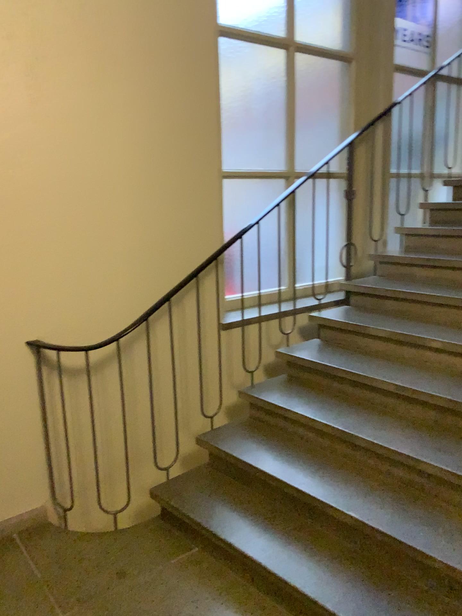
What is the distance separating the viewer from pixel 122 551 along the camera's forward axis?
2.27 metres

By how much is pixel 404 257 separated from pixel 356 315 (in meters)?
0.65

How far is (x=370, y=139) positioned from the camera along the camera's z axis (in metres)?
3.93

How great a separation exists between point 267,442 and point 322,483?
452 millimetres

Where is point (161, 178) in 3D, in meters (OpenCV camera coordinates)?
(-0.36, -0.65, 2.69)

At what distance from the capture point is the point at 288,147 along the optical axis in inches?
138

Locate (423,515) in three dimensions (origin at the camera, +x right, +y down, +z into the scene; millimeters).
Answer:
(736, 813, 1937)

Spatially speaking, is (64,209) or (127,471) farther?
(127,471)

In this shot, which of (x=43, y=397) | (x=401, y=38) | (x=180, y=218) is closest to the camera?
(x=43, y=397)

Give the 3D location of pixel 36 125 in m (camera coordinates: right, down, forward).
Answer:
(-0.86, -0.78, 2.26)

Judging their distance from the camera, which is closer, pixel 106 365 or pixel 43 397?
pixel 43 397

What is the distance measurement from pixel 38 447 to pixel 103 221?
1145 millimetres

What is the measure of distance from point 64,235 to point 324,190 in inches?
64.1

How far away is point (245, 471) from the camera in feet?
8.00

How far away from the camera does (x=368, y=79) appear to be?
12.5 ft

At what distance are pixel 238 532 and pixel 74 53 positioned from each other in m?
2.24

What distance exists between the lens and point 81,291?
8.22 ft

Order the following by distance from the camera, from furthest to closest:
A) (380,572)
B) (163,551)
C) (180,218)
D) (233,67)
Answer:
(233,67) → (180,218) → (163,551) → (380,572)

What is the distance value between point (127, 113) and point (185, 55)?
0.48 metres

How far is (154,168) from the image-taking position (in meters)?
2.66

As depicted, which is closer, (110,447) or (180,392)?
(110,447)

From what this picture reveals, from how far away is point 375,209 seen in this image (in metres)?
4.03

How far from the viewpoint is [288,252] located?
3279mm
